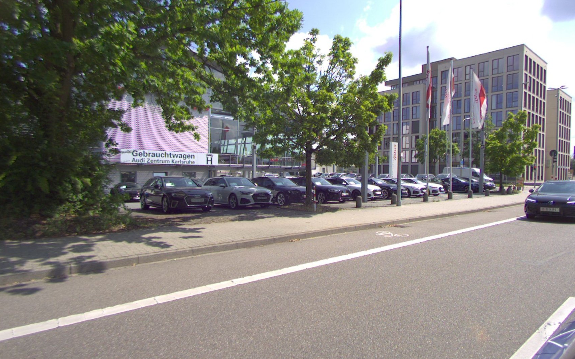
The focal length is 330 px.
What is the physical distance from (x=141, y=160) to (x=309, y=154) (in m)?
16.7

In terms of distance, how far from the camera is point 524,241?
7741 mm

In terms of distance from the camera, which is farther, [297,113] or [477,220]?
[297,113]

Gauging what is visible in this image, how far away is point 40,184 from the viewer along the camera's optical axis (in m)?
7.42

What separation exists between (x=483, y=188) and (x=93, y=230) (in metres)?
29.8

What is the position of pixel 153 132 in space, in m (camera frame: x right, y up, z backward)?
(-10.96, 3.70, -27.24)

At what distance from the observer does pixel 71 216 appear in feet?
26.2

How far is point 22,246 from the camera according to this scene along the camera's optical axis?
6.14 m

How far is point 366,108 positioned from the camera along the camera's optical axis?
13482mm

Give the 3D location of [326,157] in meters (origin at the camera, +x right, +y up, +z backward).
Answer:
(1.90, 1.02, -16.18)

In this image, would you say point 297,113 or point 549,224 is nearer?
point 549,224

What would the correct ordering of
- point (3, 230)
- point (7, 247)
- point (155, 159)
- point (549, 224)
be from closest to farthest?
point (7, 247) < point (3, 230) < point (549, 224) < point (155, 159)

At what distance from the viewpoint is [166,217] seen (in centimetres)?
1041

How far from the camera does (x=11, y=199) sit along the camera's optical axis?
25.3 ft

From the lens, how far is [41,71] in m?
5.67

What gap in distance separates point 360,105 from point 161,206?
842 cm

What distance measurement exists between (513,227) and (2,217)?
1347 cm

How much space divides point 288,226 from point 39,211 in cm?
598

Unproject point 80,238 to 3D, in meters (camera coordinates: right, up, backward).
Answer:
(-4.26, -1.17, -6.94)

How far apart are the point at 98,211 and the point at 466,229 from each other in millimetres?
10130

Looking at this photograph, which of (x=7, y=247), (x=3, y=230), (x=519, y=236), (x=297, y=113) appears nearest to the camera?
(x=7, y=247)

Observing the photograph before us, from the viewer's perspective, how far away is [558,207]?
11817 millimetres

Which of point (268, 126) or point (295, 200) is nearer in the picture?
point (268, 126)
